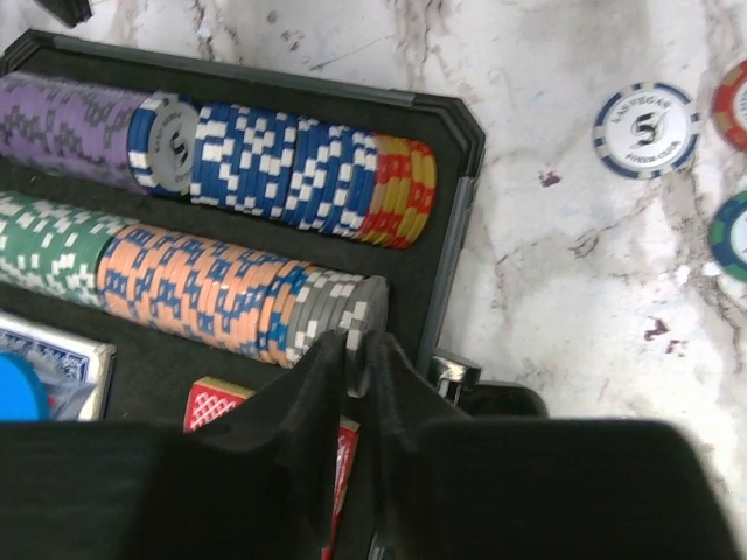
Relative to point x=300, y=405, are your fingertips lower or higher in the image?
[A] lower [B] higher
B
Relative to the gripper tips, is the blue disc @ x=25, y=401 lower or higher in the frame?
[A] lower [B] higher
A
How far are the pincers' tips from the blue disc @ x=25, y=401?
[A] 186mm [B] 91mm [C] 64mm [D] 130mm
D
